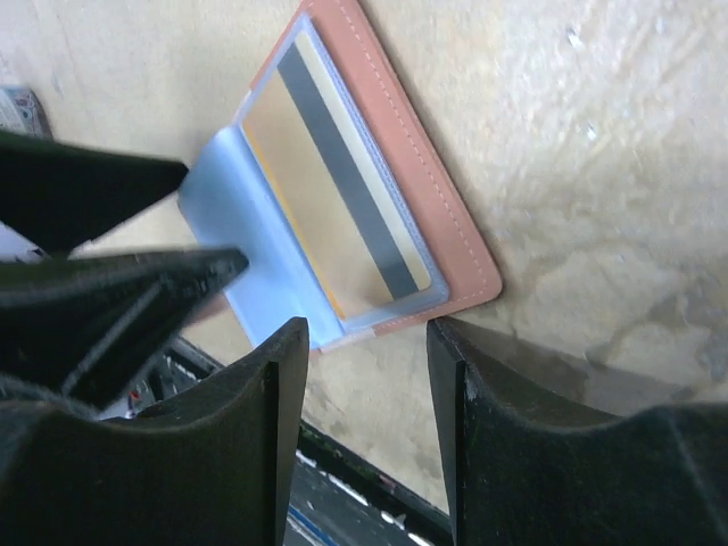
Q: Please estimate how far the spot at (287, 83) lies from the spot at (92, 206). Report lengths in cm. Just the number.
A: 12.0
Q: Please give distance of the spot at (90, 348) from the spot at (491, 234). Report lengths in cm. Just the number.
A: 14.0
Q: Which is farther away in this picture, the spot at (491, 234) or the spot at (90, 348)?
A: spot at (90, 348)
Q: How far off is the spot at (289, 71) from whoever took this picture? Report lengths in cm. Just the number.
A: 14.5
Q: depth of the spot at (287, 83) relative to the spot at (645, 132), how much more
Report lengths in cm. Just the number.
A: 5.7
